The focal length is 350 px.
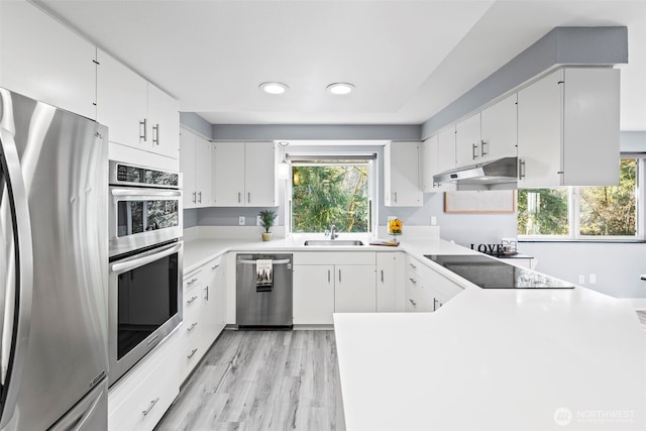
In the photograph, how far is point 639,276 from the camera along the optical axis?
15.2 ft

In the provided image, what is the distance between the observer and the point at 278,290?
3.70 meters

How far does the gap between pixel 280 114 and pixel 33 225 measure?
2.91 meters

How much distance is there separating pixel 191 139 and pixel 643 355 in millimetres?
3484

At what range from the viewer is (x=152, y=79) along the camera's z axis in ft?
6.48

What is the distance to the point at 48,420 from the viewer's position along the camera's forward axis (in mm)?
1086

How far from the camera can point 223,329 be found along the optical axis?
3.68 m

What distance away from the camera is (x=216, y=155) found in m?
4.10

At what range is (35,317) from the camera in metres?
1.01

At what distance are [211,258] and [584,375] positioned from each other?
2742 millimetres

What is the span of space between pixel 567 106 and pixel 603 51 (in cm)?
36

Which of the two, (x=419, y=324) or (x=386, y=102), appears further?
(x=386, y=102)

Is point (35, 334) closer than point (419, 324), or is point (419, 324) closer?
point (35, 334)

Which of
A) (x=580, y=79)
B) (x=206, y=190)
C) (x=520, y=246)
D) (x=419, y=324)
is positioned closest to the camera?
(x=419, y=324)

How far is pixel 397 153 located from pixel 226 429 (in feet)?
10.6

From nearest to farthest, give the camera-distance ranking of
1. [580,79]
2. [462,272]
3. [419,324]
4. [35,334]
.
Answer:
1. [35,334]
2. [419,324]
3. [580,79]
4. [462,272]

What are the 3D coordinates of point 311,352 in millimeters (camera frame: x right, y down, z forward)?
(-105, 1244, 3166)

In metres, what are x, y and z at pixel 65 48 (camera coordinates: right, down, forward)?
(-0.97, -0.63, 1.31)

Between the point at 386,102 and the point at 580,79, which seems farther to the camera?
the point at 386,102

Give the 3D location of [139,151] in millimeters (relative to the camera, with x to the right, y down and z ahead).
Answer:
(-964, -335, 1838)

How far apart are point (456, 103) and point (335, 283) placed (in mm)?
2126

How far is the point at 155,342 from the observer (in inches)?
74.0

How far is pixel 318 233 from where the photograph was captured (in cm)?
476
